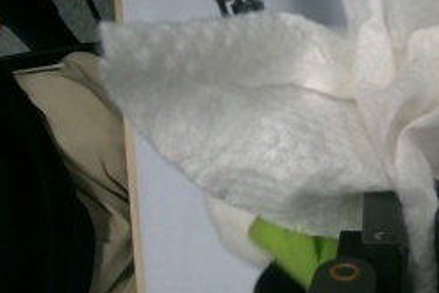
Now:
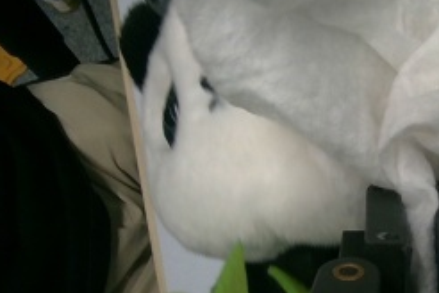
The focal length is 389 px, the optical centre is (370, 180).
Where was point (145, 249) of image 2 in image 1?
[129, 265]
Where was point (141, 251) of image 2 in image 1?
[125, 267]
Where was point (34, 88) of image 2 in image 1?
[21, 76]
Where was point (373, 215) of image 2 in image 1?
on the gripper
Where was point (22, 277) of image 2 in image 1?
out of view
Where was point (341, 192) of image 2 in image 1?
out of view
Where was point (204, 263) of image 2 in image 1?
out of view
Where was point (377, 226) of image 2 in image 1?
on the gripper
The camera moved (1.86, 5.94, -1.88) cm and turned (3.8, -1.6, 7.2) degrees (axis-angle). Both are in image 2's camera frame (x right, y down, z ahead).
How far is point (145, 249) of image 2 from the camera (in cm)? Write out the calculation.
In image 1: (129, 265)
Lens distortion: small
With the camera's turn undone = (129, 265) rotated by (-3.8, 1.6, -7.2) degrees = (153, 320)
Parallax in y = 320 - 249 = 71 px
Pixels from centre = 320 - 180 = 140 px
Depth = (focal length * move down - pixels from centre * move ahead) / parallax = (389 * 5.94 - 140 * (-1.88)) / 71 = (2310.66 - (-263.2)) / 71 = 2573.86 / 71 = 36.3 cm
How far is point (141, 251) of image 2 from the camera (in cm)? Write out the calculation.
In image 1: (125, 267)
Lens distortion: small
With the camera's turn undone = (125, 267) rotated by (-3.8, 1.6, -7.2) degrees = (150, 322)
Parallax in y = 322 - 251 = 71 px
Pixels from centre = 322 - 180 = 142 px
Depth = (focal length * move down - pixels from centre * move ahead) / parallax = (389 * 5.94 - 142 * (-1.88)) / 71 = (2310.66 - (-266.96)) / 71 = 2577.62 / 71 = 36.3 cm
